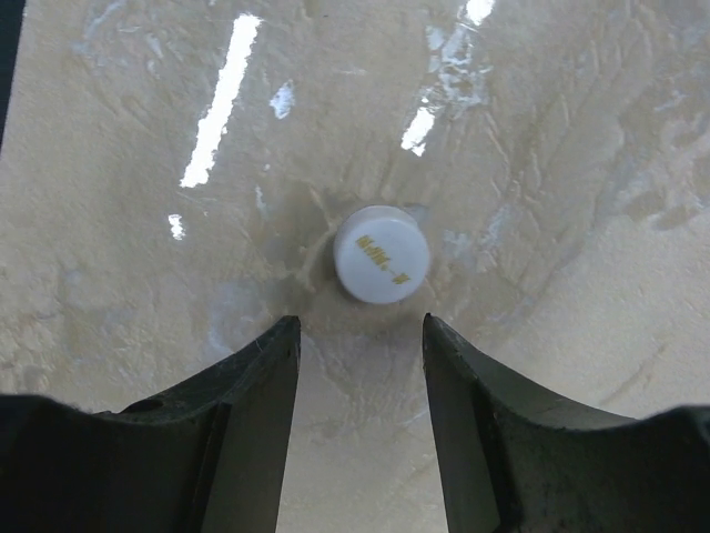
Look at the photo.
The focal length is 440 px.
Distance of the point at (582, 150) from camera < 2 inches? Write 1 for yes and 0 for no.
0
What's the depth of the point at (348, 418) in this frame, in inches? Roughly is fine.
~7 inches
By what amount is the point at (41, 317) deeper than the point at (494, 379), in inches? Roughly is fine.
~2 inches
Depth to the point at (139, 174), please. Report lengths in inches. Roughly is fine.
~5 inches
Could you estimate how far the point at (662, 224) is from the camera, in inches? Roughly is fine.
~6 inches
